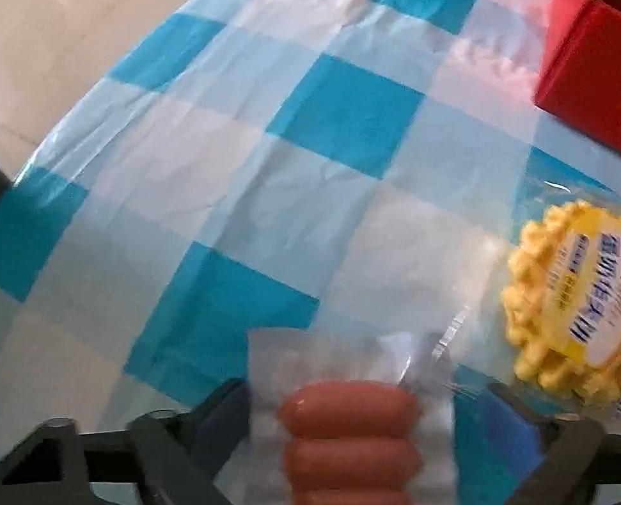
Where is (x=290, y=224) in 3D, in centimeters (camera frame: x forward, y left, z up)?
(18.4, 0.8, 1.1)

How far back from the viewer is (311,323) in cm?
16.9

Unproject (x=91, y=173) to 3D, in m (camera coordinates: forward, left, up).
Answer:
(0.193, 0.097, 0.035)

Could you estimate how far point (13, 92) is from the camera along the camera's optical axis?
58.0 cm

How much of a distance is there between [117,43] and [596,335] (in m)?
0.684

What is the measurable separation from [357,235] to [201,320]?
0.067 metres

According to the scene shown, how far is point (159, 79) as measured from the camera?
21.3 centimetres

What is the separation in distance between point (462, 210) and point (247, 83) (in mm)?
113

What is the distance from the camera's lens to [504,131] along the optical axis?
0.677ft

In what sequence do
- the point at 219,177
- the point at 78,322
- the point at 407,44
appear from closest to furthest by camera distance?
the point at 78,322 → the point at 219,177 → the point at 407,44

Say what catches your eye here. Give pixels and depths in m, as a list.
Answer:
- blue-checked tablecloth (345, 120): 0.204 m

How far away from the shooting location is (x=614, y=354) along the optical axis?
13.9 centimetres

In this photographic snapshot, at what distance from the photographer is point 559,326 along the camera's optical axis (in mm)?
143

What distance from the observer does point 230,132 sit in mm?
201

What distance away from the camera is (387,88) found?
213 mm

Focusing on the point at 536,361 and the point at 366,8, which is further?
the point at 366,8

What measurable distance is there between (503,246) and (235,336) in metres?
0.110

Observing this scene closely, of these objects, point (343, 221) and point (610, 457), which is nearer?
point (610, 457)
